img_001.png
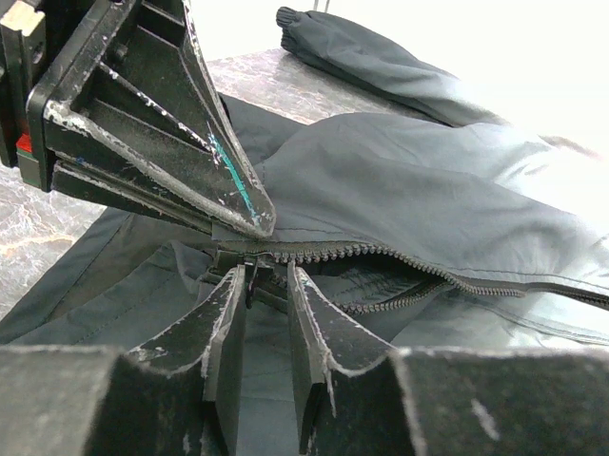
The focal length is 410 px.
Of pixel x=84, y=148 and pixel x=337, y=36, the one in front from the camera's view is pixel x=84, y=148.
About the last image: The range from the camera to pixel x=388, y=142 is 0.370 m.
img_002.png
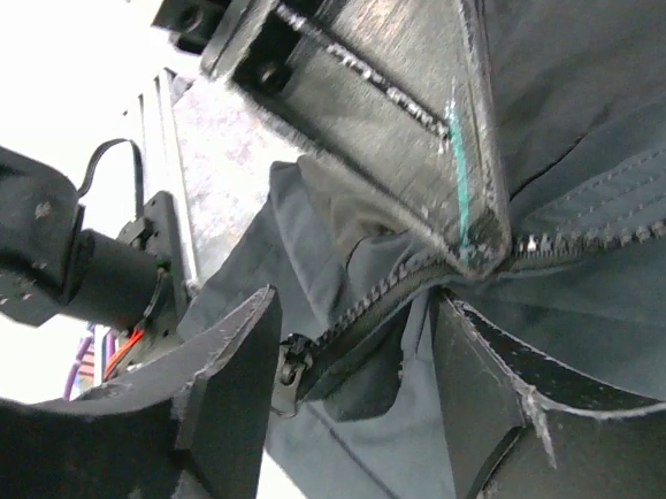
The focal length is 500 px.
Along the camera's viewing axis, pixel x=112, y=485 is 0.055 m out.
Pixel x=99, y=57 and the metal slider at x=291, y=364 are 0.549 m apart.
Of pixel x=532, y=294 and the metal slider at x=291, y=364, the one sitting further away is pixel x=532, y=294.
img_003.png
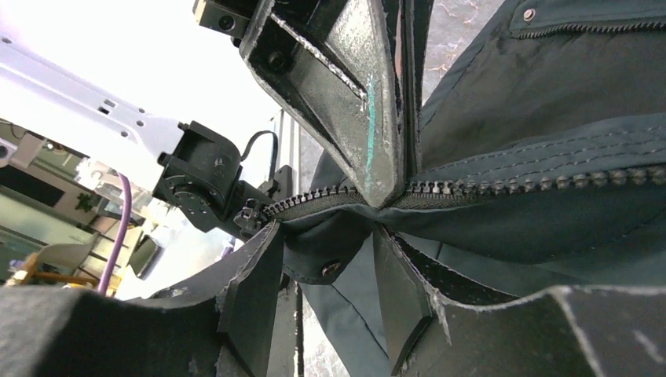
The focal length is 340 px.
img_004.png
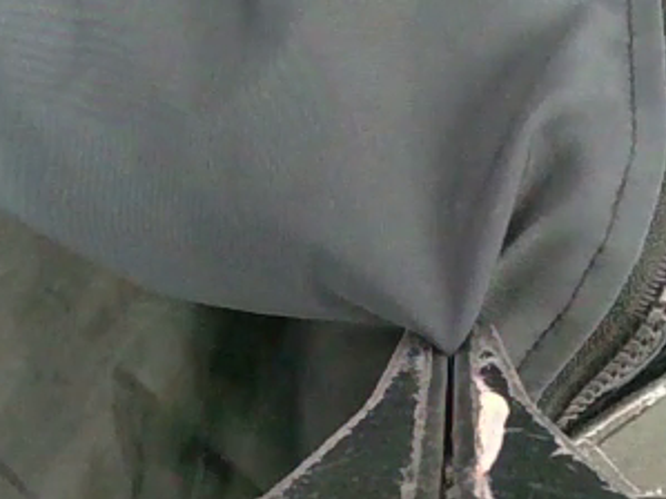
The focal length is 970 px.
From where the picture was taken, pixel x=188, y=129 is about 0.158 m away.
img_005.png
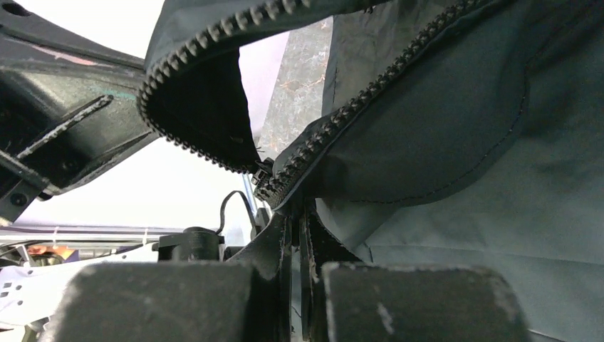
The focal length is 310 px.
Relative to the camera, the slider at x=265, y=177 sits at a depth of 0.127 m.
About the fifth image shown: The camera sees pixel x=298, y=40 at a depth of 0.453 m.
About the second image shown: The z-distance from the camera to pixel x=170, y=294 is 0.365 m.
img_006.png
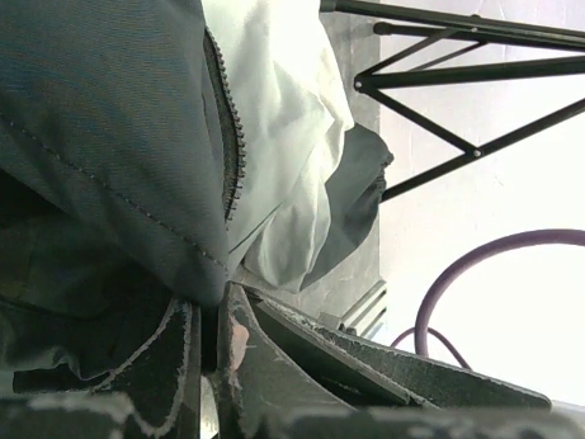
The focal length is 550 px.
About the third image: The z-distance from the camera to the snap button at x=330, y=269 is 0.162 m.
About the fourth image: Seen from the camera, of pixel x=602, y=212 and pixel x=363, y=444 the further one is pixel x=602, y=212.
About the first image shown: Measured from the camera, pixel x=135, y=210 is 0.155 m away.
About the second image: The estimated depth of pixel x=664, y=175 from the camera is 0.115 m.
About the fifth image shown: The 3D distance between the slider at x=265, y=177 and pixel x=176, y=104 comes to 0.044 m.
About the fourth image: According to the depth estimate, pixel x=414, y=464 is 0.092 m from the camera.
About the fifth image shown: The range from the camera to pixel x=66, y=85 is 0.117 m.
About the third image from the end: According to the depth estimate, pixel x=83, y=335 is 0.286 m from the camera.
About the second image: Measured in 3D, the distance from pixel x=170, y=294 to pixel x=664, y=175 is 0.322 m.
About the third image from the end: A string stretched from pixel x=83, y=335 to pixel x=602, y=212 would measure 0.183 m.
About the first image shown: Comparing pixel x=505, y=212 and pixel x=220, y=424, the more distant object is pixel x=505, y=212.
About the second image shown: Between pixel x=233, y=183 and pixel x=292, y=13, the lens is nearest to pixel x=292, y=13.
